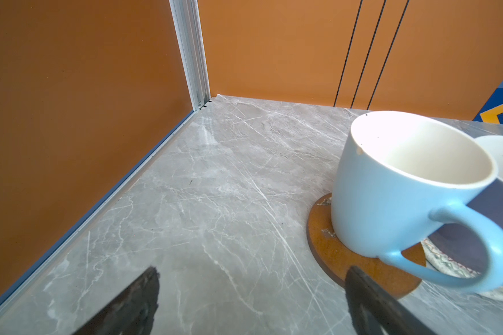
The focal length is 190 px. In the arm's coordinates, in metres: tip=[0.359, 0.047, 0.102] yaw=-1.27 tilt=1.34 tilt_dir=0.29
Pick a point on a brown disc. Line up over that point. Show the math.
Brown disc: pixel (335, 255)
Going straight down, the gripper lands at: (250, 332)
Gap right in the image ≈ 0.082 m
Gap up in the image ≈ 0.050 m
Image right, in the arm's axes = (cos(yaw), sin(yaw)) = (cos(-1.27), sin(-1.27)) = (0.296, -0.955)
Image up, in the arm's axes = (-sin(yaw), cos(yaw)) = (0.955, 0.296)
Move = gap right × image right + gap up × image up = 0.082 × (0.296, -0.955) + 0.050 × (0.955, 0.296) = (0.072, -0.064) m
Goal = tip + move = (0.359, 0.047) + (0.072, -0.064) = (0.431, -0.017) m
Distance to move = √(0.072² + (-0.064)²) = 0.096 m
Lined up to begin with (within 0.02 m)? 0.096 ≥ 0.02, so no
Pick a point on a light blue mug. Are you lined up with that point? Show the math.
Light blue mug: pixel (401, 208)
Going straight down, the gripper lands at: (250, 332)
Gap right in the image ≈ 0.094 m
Gap up in the image ≈ 0.036 m
Image right, in the arm's axes = (cos(yaw), sin(yaw)) = (cos(-1.27), sin(-1.27)) = (0.296, -0.955)
Image up, in the arm's axes = (-sin(yaw), cos(yaw)) = (0.955, 0.296)
Move = gap right × image right + gap up × image up = 0.094 × (0.296, -0.955) + 0.036 × (0.955, 0.296) = (0.062, -0.079) m
Goal = tip + move = (0.359, 0.047) + (0.062, -0.079) = (0.421, -0.032) m
Distance to move = √(0.062² + (-0.079)²) = 0.100 m
Lined up (within 0.02 m)? 0.100 ≥ 0.02, so no
